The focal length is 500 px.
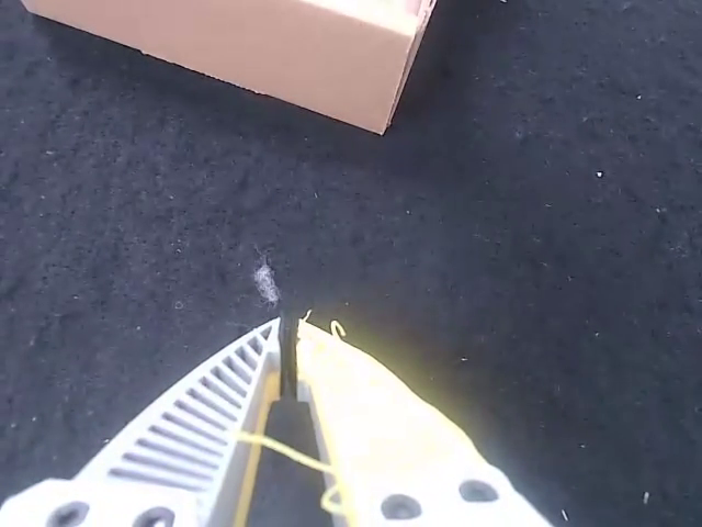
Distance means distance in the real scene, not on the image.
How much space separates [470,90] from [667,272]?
10.4 cm

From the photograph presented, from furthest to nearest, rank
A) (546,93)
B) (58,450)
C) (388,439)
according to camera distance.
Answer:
(546,93), (58,450), (388,439)

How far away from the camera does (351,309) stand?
17.4 cm

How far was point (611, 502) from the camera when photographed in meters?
0.158

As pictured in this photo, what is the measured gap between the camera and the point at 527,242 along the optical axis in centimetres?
18.8

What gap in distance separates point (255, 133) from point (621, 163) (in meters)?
0.147

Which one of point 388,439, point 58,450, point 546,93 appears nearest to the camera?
point 388,439

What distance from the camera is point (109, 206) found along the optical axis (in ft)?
0.588

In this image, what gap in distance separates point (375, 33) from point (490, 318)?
0.340ft

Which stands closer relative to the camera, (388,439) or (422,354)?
(388,439)

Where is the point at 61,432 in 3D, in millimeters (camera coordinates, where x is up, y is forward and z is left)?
(-54, 153, 85)

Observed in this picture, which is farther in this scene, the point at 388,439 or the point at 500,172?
the point at 500,172

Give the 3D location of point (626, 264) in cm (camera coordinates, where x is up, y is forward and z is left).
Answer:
(-0.3, 18.7, -10.8)

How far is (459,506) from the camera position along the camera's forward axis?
0.237 ft

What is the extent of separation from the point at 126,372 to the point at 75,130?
3.73 inches

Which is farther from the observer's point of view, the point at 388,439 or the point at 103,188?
the point at 103,188

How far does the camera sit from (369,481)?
0.077 m

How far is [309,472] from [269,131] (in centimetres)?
12.4

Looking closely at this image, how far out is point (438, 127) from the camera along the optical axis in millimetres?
202

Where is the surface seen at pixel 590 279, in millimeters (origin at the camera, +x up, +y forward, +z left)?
(-8, 184, -93)

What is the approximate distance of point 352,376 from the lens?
10.9 cm

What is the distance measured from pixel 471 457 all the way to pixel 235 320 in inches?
4.08

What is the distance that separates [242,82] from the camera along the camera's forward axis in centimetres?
20.0
